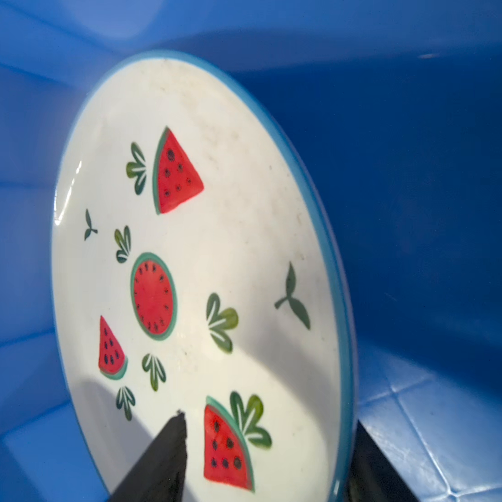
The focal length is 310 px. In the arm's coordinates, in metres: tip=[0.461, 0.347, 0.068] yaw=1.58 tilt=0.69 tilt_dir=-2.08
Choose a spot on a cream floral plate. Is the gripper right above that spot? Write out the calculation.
Cream floral plate: pixel (200, 294)
Going straight down, the gripper lands at: (274, 417)
Offset right in the image ≈ -0.040 m
Offset up in the image ≈ 0.031 m
Image right, in the arm's axes = (cos(yaw), sin(yaw)) = (cos(1.58), sin(1.58)) = (-0.009, 1.000)
Image up, in the arm's axes = (-sin(yaw), cos(yaw)) = (-1.000, -0.009)
Move = offset right * image right + offset up * image up = -0.040 * (-0.009, 1.000) + 0.031 * (-1.000, -0.009) = (-0.031, -0.040) m
Goal = tip + move = (0.461, 0.347) + (-0.031, -0.040) = (0.430, 0.307) m
Distance to move = sqrt((-0.031)^2 + (-0.040)^2) = 0.051 m
Lined up (within 0.02 m)? 0.051 >= 0.02, so no
